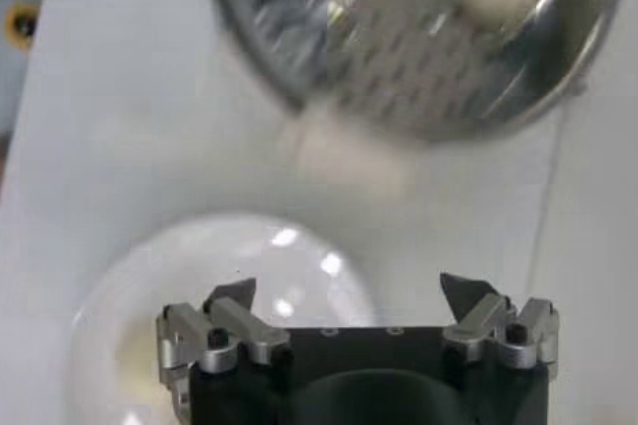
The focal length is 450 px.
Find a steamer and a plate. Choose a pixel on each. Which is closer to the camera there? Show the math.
Steamer: pixel (418, 22), depth ~ 36.3 cm
Plate: pixel (260, 264), depth ~ 46.8 cm
Comparison: 36.3 < 46.8
Closer to the camera: steamer
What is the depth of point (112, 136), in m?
0.44
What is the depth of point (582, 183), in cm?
58.5
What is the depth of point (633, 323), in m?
0.61
